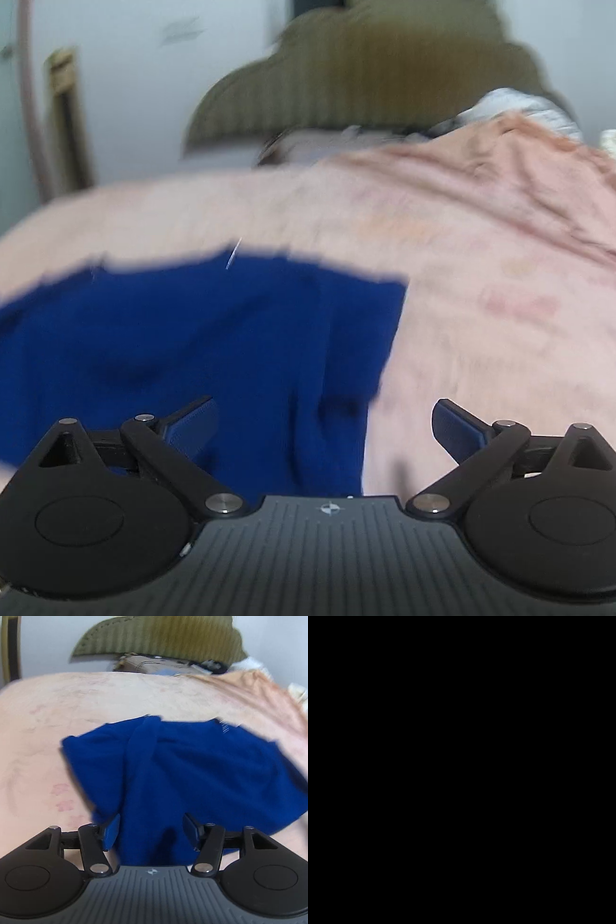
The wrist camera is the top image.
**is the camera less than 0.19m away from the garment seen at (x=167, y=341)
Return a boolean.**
false

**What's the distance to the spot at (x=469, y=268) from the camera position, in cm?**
31.8cm

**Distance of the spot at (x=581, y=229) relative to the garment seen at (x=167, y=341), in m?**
0.492m

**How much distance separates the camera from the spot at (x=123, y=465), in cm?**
7.9cm

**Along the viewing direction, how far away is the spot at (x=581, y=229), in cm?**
35.0cm

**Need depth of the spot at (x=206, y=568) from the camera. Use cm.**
3.9cm

